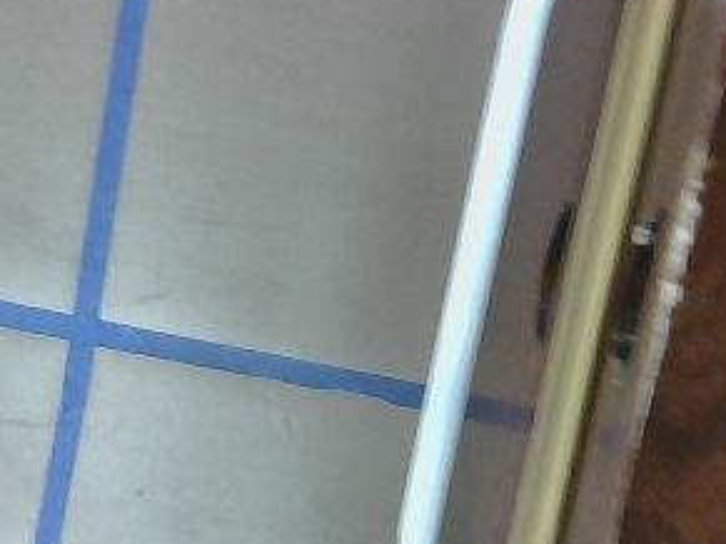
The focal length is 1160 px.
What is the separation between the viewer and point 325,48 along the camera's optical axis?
433 millimetres

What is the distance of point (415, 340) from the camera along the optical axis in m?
0.442

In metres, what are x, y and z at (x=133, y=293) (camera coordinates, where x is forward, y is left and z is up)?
(0.434, 0.087, -0.008)

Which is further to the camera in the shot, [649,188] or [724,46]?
[649,188]

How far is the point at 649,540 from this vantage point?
0.774 ft

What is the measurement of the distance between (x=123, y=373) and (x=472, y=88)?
169 millimetres

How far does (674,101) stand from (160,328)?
0.240 metres

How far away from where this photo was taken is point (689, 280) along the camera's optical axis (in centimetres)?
23.3

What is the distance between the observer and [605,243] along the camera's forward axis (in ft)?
0.867

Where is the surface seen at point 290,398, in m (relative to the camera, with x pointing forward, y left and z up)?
(0.440, 0.028, -0.048)

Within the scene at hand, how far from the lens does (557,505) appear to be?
0.265m

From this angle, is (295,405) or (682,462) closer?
(682,462)

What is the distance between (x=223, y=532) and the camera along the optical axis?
1.451ft

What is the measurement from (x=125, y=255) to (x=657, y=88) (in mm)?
233

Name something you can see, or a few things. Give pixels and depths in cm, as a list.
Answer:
- white handle [480,295]: 29.8 cm

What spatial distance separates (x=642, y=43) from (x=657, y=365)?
0.080 m

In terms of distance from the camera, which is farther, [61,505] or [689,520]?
[61,505]

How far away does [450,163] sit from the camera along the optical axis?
0.439 meters
